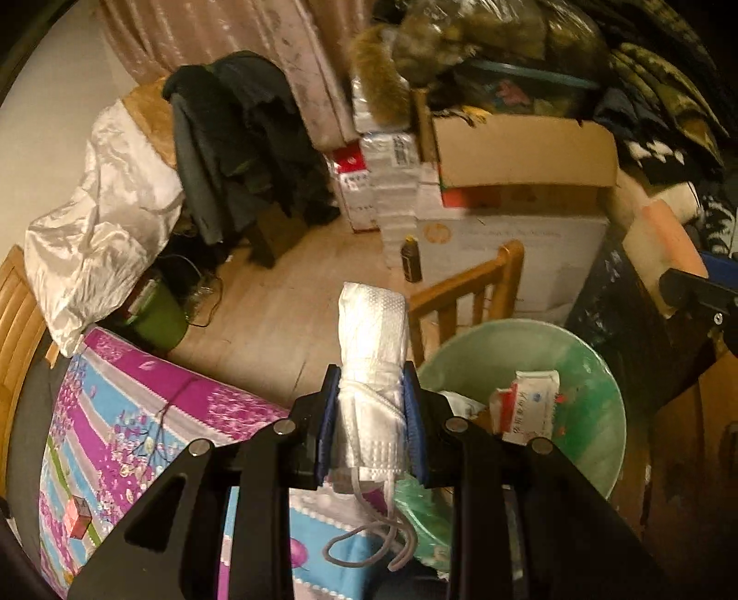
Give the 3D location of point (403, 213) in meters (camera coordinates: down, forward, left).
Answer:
(-0.308, 0.909, -0.108)

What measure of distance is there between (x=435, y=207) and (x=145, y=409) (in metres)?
0.703

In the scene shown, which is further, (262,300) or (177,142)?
(262,300)

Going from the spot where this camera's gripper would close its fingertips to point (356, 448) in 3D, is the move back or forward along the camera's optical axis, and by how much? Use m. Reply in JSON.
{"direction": "back", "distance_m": 0.049}

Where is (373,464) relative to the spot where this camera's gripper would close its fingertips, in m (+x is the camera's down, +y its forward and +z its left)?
(0.016, -0.051, -0.001)

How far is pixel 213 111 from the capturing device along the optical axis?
25.99 inches

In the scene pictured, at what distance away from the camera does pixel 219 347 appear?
3.456 feet

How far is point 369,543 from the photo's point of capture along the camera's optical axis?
19.6 centimetres

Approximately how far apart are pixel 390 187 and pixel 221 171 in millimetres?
597

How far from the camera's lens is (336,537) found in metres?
0.188

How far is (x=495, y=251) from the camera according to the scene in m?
0.616

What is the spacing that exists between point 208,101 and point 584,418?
1.185m

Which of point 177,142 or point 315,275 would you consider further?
point 315,275

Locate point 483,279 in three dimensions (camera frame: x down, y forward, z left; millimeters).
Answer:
(-35, 353, -148)

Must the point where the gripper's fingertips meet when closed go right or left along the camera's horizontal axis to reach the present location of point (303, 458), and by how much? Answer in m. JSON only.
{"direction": "left", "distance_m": 0.018}

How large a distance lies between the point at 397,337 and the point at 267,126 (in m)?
0.995

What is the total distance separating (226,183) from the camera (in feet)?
2.806

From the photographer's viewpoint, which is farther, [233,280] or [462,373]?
[233,280]

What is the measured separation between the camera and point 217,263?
1388mm

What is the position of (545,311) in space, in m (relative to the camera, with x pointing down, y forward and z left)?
(0.020, 0.740, -0.526)

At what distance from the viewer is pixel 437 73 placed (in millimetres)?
359

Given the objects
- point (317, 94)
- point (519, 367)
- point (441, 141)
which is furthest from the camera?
point (317, 94)

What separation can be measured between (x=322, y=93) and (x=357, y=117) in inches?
11.12

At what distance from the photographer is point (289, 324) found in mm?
1058

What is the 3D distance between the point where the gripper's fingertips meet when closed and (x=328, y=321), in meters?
0.913

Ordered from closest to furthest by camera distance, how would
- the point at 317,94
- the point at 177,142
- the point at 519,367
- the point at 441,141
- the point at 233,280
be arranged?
the point at 519,367 < the point at 441,141 < the point at 177,142 < the point at 317,94 < the point at 233,280

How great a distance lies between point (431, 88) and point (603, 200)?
1.682ft
